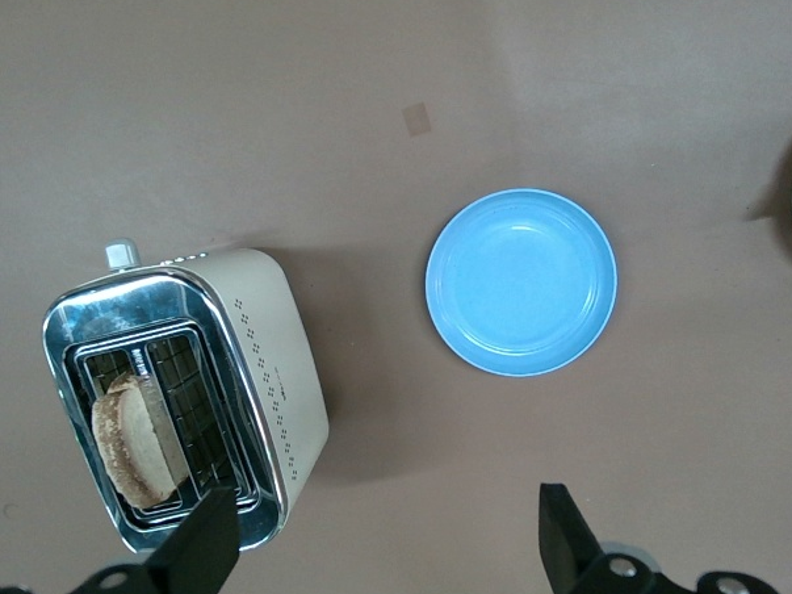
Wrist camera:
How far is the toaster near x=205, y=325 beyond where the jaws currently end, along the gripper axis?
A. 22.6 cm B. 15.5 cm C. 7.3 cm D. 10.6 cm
A
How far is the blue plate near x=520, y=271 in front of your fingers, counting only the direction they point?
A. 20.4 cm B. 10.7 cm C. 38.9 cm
C
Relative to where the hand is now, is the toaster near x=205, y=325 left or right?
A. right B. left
B
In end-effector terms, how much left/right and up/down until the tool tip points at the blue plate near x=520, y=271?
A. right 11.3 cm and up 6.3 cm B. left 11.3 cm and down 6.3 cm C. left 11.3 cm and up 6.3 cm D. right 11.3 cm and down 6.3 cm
A
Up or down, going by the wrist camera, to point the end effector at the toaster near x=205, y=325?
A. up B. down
A
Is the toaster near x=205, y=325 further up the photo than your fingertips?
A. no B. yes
B
